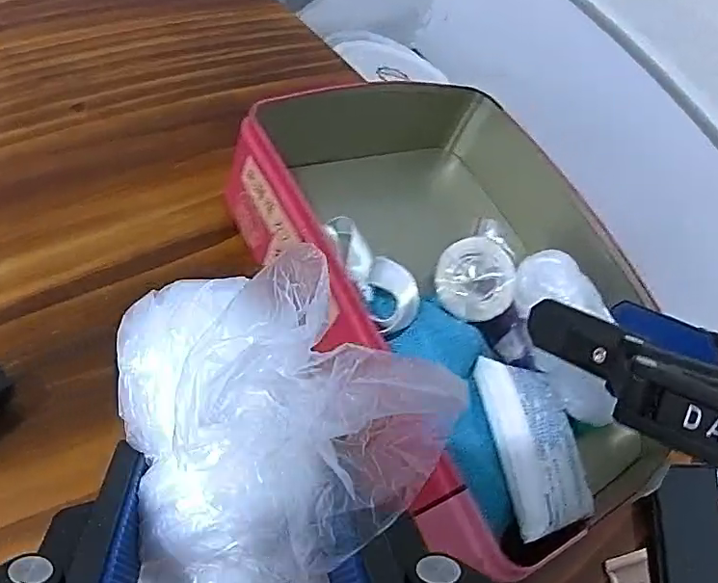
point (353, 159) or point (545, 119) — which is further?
point (545, 119)

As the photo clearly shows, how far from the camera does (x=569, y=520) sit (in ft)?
0.729

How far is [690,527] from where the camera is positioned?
0.953 feet

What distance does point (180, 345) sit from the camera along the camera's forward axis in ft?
0.330

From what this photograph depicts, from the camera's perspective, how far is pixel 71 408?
0.219 m

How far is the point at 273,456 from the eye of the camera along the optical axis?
0.089 meters

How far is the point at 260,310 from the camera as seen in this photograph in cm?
10.3

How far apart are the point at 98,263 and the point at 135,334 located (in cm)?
17.9

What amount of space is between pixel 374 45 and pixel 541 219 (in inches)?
43.71

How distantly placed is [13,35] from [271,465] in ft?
1.297

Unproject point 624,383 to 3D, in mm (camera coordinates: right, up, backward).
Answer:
(80, -26, -163)

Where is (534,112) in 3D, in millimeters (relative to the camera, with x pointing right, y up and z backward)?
(415, 402, -1273)

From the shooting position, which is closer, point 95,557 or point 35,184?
point 95,557

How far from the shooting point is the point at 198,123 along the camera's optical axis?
0.340 m

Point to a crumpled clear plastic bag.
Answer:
(237, 436)

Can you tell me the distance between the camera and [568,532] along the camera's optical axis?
8.72 inches

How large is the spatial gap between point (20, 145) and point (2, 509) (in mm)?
204

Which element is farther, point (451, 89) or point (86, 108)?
point (451, 89)

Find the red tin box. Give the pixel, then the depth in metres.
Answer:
[285, 214], 0.257 metres
